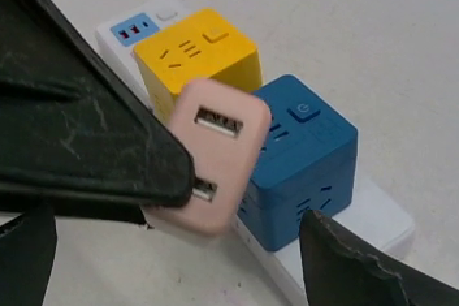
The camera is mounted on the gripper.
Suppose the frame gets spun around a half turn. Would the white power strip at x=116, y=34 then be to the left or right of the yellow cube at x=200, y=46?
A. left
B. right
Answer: B.
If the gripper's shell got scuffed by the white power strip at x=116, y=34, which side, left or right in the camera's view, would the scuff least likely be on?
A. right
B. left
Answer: A.
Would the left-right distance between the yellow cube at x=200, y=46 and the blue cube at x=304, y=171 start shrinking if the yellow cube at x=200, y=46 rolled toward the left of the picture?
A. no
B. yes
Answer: A.
